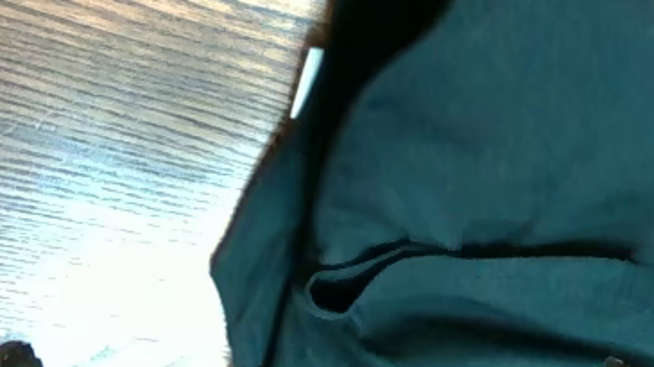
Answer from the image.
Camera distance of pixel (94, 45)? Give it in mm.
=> About 182 millimetres
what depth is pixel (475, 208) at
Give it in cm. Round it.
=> About 23 centimetres
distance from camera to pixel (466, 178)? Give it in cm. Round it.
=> About 22 centimetres
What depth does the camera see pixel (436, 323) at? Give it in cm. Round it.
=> About 25 centimetres
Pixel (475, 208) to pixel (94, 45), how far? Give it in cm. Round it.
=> About 15 centimetres
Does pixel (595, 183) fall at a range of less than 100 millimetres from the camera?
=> No
